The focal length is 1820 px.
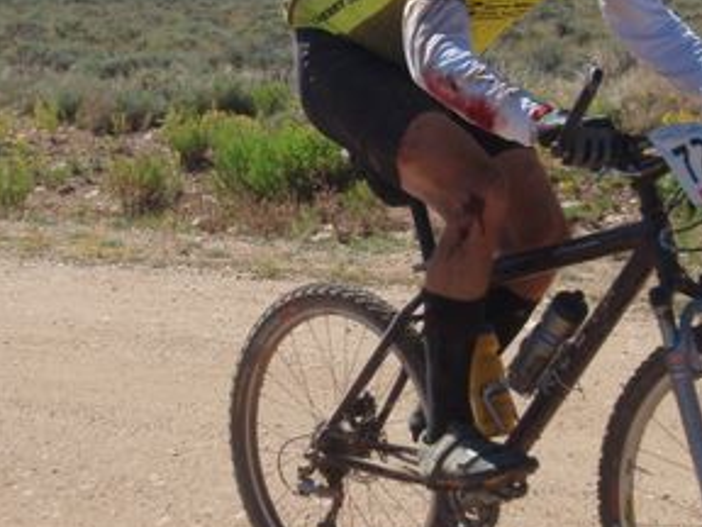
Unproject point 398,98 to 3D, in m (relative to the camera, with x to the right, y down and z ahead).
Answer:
(0.12, -0.40, 4.48)

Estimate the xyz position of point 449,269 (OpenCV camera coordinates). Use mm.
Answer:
(235, 14, 4364)

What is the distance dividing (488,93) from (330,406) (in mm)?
1285

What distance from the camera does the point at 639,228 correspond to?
4.18m

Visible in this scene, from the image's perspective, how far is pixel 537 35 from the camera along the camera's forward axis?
35.6 m

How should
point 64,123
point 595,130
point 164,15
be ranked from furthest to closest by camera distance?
point 164,15 → point 64,123 → point 595,130

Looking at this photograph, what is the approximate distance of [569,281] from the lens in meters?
9.00

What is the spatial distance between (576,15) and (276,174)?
2889cm

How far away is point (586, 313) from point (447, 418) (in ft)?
1.46

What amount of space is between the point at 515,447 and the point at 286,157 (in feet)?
26.1

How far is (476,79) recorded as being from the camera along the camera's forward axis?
406 centimetres

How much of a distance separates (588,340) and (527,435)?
284 millimetres

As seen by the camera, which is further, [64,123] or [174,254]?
[64,123]

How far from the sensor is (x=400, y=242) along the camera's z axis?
35.1 feet

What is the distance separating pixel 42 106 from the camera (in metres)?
18.0

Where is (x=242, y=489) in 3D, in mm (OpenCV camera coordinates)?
(-311, 645, 5234)

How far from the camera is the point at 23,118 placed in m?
18.0

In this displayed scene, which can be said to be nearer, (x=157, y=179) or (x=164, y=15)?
(x=157, y=179)

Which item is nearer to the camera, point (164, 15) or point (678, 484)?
point (678, 484)

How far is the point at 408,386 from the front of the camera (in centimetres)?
482

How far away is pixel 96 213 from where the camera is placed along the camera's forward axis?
41.9 ft

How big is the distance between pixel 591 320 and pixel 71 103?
552 inches

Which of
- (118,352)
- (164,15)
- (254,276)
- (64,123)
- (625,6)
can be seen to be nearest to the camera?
(625,6)
